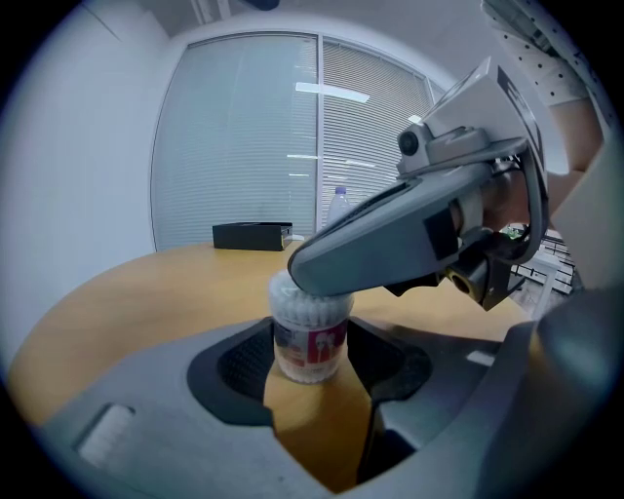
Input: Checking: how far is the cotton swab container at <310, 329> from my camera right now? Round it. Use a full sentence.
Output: The camera is separated from the cotton swab container at <310, 329> by 0.08 m.
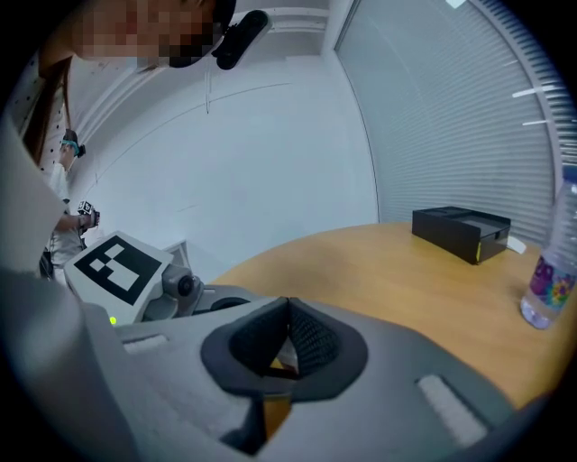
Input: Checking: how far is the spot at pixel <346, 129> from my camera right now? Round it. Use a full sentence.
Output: The camera is separated from the spot at pixel <346, 129> by 1.09 m.
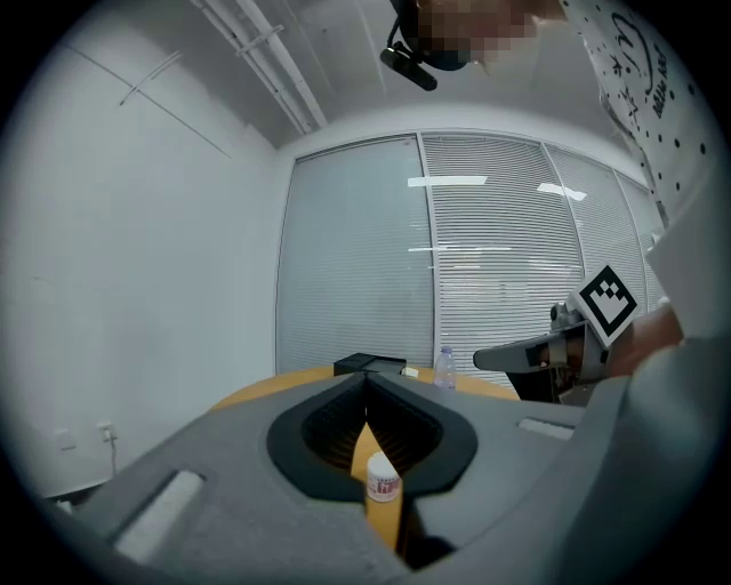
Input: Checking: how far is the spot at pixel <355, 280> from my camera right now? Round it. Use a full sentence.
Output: The camera is separated from the spot at pixel <355, 280> by 1.07 m.
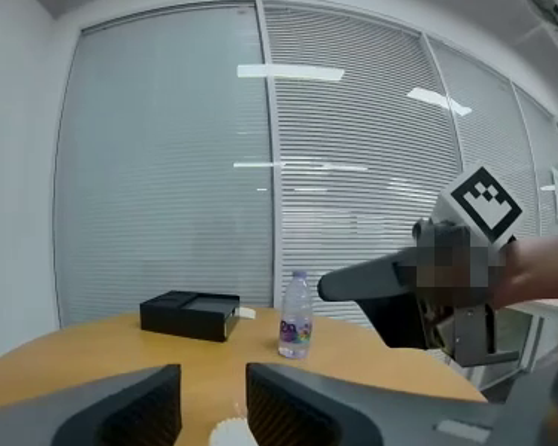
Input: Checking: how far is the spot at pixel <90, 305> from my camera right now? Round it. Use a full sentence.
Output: The camera is separated from the spot at pixel <90, 305> by 0.76 m.
